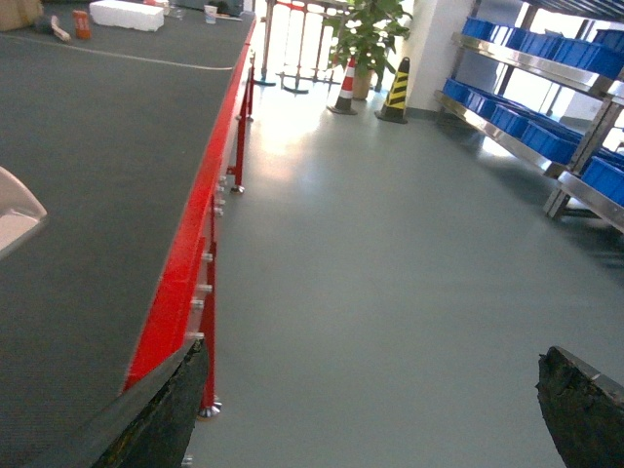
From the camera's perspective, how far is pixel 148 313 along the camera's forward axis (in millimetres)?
378

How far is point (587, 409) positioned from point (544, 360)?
0.02 m

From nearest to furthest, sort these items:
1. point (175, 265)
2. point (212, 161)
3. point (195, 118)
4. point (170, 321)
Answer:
point (170, 321)
point (175, 265)
point (212, 161)
point (195, 118)

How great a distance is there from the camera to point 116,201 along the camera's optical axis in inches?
21.43

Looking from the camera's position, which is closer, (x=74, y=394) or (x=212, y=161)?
(x=74, y=394)

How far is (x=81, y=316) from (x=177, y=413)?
0.34m

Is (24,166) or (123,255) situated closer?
(123,255)

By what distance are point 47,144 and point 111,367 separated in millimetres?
515

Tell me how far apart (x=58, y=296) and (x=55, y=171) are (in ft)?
0.99

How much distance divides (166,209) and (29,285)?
0.20 metres

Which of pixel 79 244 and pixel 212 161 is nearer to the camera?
pixel 79 244

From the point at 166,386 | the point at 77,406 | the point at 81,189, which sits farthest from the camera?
the point at 81,189

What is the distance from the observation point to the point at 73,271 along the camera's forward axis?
40.9 cm

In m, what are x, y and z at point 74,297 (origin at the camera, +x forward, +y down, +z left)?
(0.379, 0.054, 0.243)

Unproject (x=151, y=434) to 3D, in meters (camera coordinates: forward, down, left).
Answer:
(0.074, 0.037, 0.033)

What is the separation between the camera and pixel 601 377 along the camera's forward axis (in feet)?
0.28

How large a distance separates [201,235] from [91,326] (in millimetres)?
181

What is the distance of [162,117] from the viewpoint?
0.85 meters

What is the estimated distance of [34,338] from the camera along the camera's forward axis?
1.094 feet

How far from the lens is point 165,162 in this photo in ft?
2.21

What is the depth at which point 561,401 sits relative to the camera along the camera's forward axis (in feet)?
0.28

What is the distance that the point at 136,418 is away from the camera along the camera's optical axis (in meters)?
0.07

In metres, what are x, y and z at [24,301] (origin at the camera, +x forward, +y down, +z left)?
(0.365, 0.055, 0.281)
